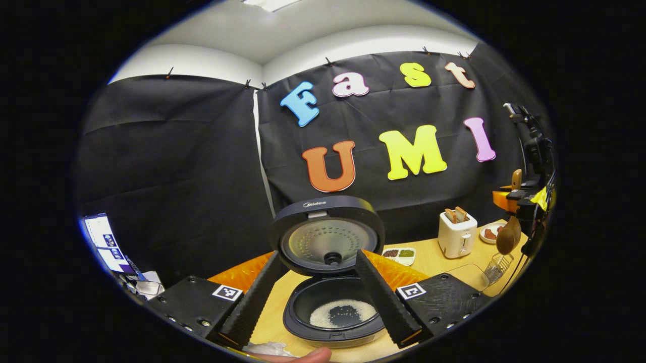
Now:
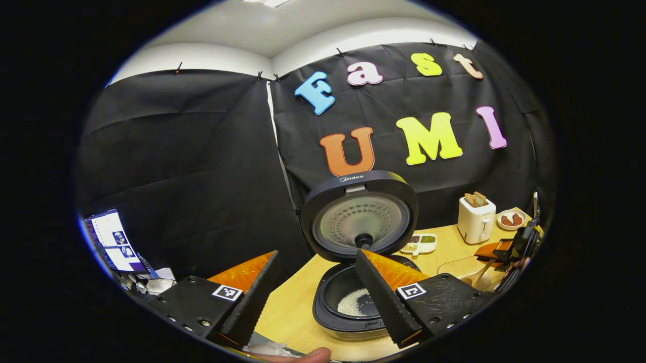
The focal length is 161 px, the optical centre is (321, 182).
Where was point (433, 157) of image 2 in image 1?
[415, 172]
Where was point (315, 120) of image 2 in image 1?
[299, 132]
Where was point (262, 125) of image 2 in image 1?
[246, 136]
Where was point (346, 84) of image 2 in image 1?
[331, 95]
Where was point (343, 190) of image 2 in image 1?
[306, 216]
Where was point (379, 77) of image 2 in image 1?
[365, 89]
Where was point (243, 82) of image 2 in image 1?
[231, 91]
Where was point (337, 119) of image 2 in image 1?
[320, 132]
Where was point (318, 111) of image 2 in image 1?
[301, 123]
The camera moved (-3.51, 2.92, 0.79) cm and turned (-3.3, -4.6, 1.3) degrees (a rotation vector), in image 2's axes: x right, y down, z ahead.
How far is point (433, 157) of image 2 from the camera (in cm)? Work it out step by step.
In image 1: (415, 172)
Lens distortion: too large to triangulate
Depth by eye ≈ 62.8 cm
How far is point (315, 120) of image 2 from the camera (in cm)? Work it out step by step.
In image 1: (299, 132)
Lens distortion: too large to triangulate
Depth by eye ≈ 92.2 cm
